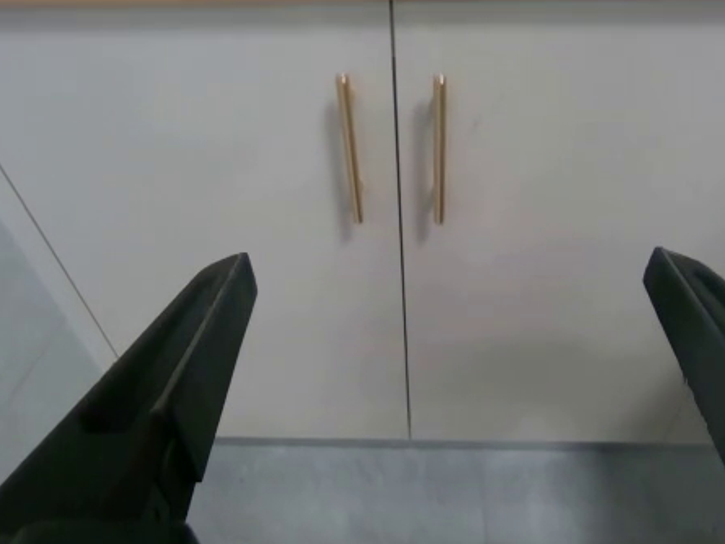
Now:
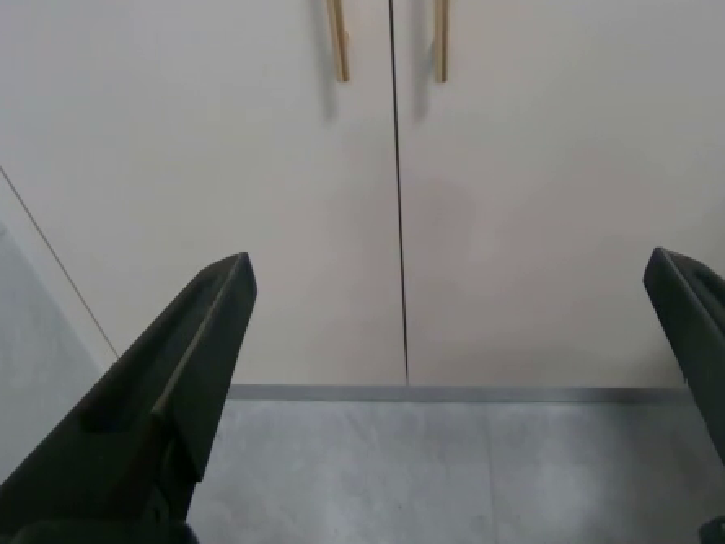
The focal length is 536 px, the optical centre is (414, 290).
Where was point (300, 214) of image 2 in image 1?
[319, 309]
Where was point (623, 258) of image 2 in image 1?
[597, 344]
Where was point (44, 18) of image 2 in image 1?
[114, 171]
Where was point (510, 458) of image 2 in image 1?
[502, 503]
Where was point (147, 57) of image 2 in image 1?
[195, 198]
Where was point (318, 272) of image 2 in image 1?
[333, 352]
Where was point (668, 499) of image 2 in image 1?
[642, 543]
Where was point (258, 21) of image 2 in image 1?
[288, 174]
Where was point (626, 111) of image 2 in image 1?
[595, 238]
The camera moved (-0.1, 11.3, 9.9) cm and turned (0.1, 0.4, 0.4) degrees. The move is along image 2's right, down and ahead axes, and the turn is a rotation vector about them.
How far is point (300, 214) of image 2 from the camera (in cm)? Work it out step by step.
In image 1: (319, 309)
Lens distortion: small
Corrected for the turn = (319, 309) rotated by (-0.1, -0.4, -0.4) degrees = (315, 311)
Disparity in y = 311 - 214 = 97 px
Pixels from centre = 311 - 290 = 21 px
Depth = (focal length * move down - pixels from centre * move ahead) / disparity = (536 * 11.3 - 21 * 9.9) / 97 = (6056.8 - 207.9) / 97 = 5848.9 / 97 = 60.3 cm
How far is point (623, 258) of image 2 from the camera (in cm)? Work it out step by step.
In image 1: (597, 344)
Lens distortion: small
Corrected for the turn = (597, 344) rotated by (-0.1, -0.4, -0.4) degrees = (593, 344)
Disparity in y = 344 - 258 = 86 px
Pixels from centre = 344 - 290 = 54 px
Depth = (focal length * move down - pixels from centre * move ahead) / disparity = (536 * 11.3 - 54 * 9.9) / 86 = (6056.8 - 534.6) / 86 = 5522.2 / 86 = 64.2 cm
